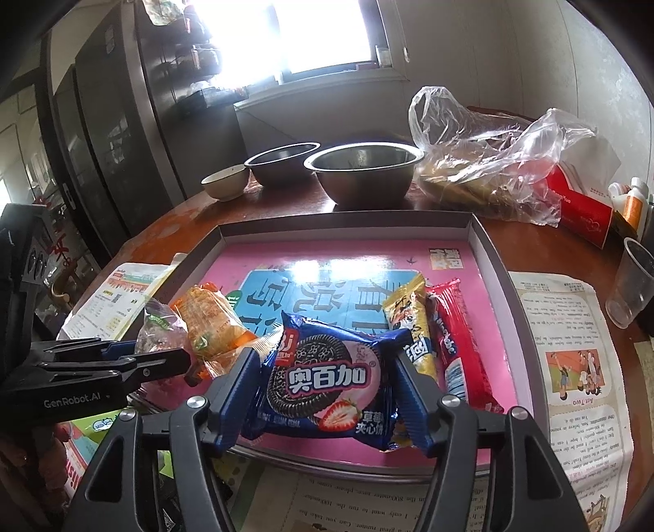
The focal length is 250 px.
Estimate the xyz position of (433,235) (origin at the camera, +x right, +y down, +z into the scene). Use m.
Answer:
(0.112, -0.052, 0.236)

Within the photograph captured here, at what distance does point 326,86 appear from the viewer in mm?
940

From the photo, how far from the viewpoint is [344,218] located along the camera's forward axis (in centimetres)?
25.4

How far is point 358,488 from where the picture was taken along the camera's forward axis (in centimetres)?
10.3

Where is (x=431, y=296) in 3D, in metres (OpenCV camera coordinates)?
(0.071, 0.007, 0.155)

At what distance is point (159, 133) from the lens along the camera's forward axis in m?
0.657

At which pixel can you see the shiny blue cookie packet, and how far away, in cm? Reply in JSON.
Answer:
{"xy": [327, 381], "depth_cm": 9.7}

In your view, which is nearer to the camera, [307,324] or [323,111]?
[307,324]

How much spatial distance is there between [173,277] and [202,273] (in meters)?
0.039

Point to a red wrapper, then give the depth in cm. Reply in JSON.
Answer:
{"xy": [458, 344], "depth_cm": 12.1}

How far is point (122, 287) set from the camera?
0.314m

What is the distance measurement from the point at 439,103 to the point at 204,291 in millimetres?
342

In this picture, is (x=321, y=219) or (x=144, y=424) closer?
(x=144, y=424)

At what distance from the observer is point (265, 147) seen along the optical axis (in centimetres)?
120.2

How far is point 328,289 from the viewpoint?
212 mm

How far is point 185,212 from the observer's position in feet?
1.693

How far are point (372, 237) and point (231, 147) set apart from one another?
1.188 metres

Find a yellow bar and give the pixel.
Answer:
(413,323)

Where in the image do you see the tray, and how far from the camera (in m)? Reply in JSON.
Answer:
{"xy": [511, 295], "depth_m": 0.138}

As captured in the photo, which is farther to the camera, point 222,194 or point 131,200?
point 131,200

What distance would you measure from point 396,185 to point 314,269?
0.513 ft
